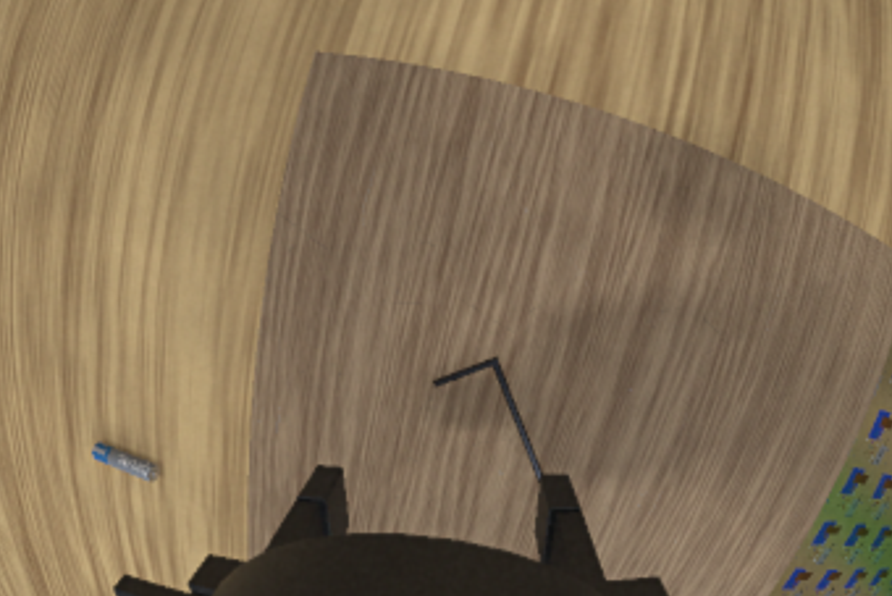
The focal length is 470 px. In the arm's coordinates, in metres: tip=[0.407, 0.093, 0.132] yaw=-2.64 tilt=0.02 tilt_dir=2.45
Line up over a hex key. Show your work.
Hex key: pixel (507, 397)
Going straight down, the gripper lands at: (450, 410)
Gap right in the picture ~ 0.024 m
Gap up in the picture ~ 0.008 m
Picture right, in the arm's axes = (cos(yaw), sin(yaw)) = (cos(-2.64), sin(-2.64)) = (-0.877, -0.481)
Picture up, in the arm's axes = (-sin(yaw), cos(yaw)) = (0.481, -0.877)
Move = gap right * picture right + gap up * picture up = 0.024 * (-0.877, -0.481) + 0.008 * (0.481, -0.877) = (-0.017, -0.019) m
New position = tip + move = (0.407, 0.093) + (-0.017, -0.019) = (0.390, 0.074) m
Length of the move = sqrt((-0.017)**2 + (-0.019)**2) = 0.025 m
Lined up before moving (within 0.02 m)? 0.025 >= 0.02, so no
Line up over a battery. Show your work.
Battery: pixel (127, 463)
Going straight down, the gripper lands at: (450, 410)
Gap right in the picture ~ -0.175 m
Gap up in the picture ~ -0.039 m
Picture right, in the arm's axes = (cos(yaw), sin(yaw)) = (cos(-2.64), sin(-2.64)) = (-0.877, -0.481)
Picture up, in the arm's axes = (-sin(yaw), cos(yaw)) = (0.481, -0.877)
Move = gap right * picture right + gap up * picture up = -0.175 * (-0.877, -0.481) + (-0.039) * (0.481, -0.877) = (0.135, 0.118) m
New position = tip + move = (0.407, 0.093) + (0.135, 0.118) = (0.542, 0.211) m
Length of the move = sqrt(0.135**2 + 0.118**2) = 0.179 m
Lined up before moving (within 0.02 m)? 0.179 >= 0.02, so no
